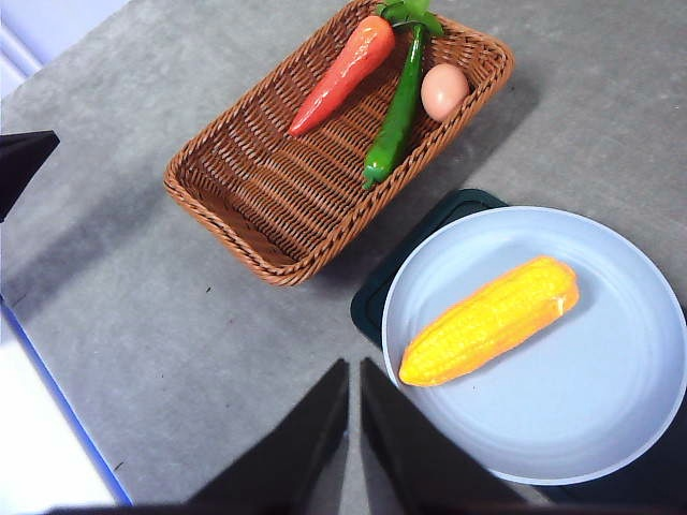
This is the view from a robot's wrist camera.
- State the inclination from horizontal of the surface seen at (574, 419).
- About 2 deg
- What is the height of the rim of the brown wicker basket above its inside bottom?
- About 52 millimetres
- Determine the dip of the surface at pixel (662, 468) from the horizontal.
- About 1 deg
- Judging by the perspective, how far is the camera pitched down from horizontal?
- About 59 deg
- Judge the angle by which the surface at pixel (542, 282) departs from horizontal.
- About 8 deg
